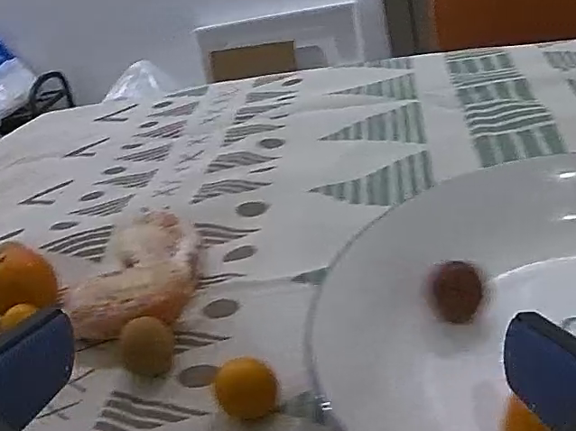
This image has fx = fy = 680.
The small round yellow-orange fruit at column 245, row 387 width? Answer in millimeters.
24 millimeters
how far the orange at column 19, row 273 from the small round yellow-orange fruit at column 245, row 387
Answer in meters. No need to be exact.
My estimate is 0.15 meters.
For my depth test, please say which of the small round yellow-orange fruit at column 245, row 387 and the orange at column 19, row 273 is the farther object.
I think the orange.
